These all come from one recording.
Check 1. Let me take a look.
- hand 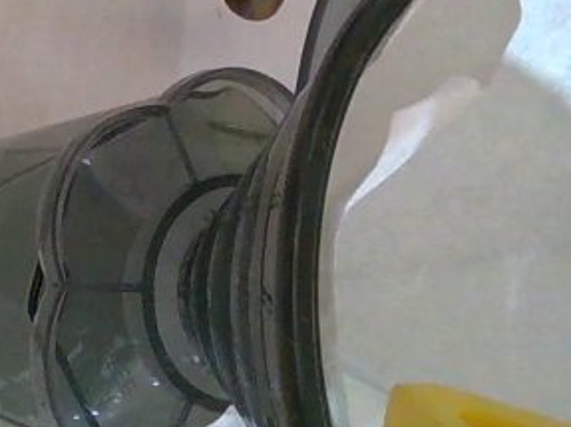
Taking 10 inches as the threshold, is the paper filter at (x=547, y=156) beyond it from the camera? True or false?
False.
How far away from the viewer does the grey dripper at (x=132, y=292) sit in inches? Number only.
6.0
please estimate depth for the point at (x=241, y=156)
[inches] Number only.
6.7
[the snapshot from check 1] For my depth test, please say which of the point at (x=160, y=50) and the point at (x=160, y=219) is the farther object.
point at (x=160, y=50)
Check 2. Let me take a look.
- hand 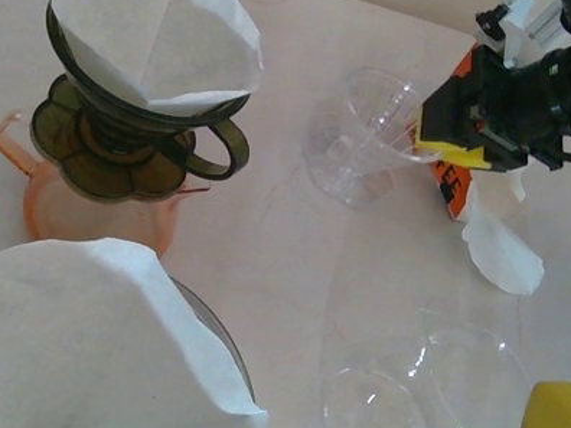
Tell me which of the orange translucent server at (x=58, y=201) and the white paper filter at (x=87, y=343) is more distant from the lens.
orange translucent server
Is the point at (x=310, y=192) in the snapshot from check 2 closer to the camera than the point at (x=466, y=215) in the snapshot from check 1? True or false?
False.
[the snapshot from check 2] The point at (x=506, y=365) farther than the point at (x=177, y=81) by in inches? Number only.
9.9
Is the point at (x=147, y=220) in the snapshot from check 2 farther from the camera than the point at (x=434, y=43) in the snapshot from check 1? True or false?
True.
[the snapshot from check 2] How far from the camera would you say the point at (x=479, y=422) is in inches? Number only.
18.3
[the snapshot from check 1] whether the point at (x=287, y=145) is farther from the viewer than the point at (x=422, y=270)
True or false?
False.
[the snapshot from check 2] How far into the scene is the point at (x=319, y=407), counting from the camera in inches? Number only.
15.8
